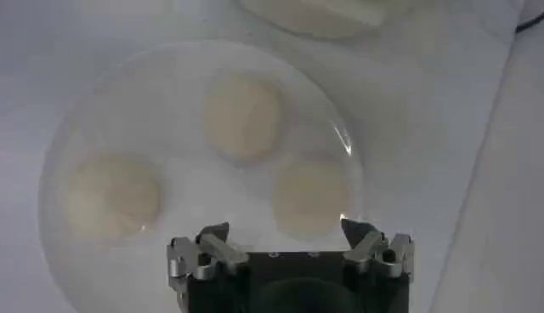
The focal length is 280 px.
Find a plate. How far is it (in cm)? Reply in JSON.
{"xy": [137, 117], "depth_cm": 26.8}
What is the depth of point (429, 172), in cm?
33.6
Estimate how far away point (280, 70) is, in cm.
27.8
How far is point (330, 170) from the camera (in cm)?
30.3
